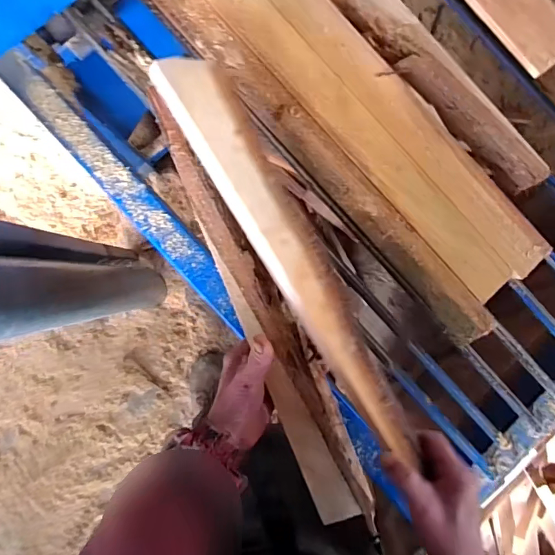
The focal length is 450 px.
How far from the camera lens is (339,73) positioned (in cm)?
51.3

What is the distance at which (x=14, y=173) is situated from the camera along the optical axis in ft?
3.970

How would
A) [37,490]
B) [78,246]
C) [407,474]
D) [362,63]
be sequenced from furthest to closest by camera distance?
[37,490]
[78,246]
[362,63]
[407,474]

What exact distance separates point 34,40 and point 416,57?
17.62 inches

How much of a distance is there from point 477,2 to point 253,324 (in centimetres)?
45.7

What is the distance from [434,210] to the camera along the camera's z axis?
51.5 centimetres

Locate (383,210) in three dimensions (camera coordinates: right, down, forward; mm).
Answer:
(122, -78, 508)

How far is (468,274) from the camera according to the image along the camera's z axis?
0.516m

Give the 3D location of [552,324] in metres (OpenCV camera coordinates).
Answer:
(0.332, 0.056, 0.535)

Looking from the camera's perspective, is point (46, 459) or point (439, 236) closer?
point (439, 236)

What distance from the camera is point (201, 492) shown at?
0.444 meters

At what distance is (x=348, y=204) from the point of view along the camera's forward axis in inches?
20.19

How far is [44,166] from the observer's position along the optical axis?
1.193 meters

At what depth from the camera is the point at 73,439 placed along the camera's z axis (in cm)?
138.7

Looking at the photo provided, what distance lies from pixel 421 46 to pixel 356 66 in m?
0.083

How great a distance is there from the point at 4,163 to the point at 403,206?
1.121 m

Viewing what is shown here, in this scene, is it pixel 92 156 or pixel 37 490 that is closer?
pixel 92 156

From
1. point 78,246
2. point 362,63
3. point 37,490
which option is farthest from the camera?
point 37,490

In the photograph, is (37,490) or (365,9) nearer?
(365,9)

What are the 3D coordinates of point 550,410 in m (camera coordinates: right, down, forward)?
(0.333, 0.161, 0.543)

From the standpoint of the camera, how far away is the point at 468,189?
0.516m

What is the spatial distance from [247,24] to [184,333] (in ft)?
3.421
